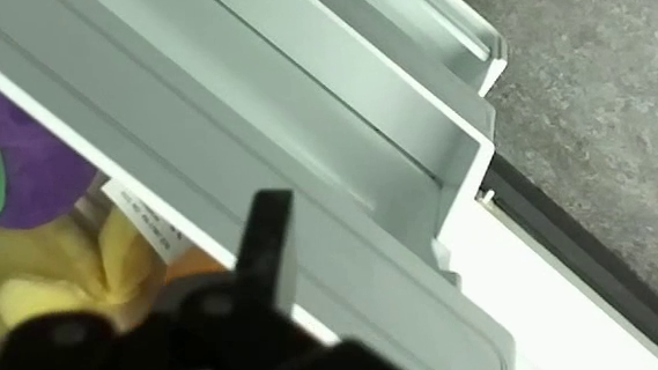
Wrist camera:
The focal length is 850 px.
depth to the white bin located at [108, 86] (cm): 32
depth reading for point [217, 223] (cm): 30
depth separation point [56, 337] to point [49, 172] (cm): 21
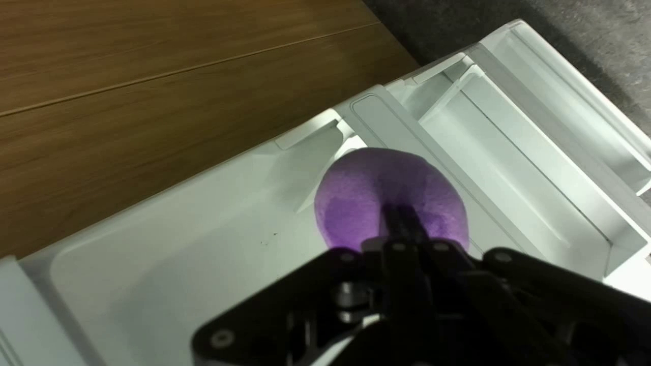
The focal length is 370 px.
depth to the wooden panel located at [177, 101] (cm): 67
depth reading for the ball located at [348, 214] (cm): 17
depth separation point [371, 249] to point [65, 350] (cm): 3
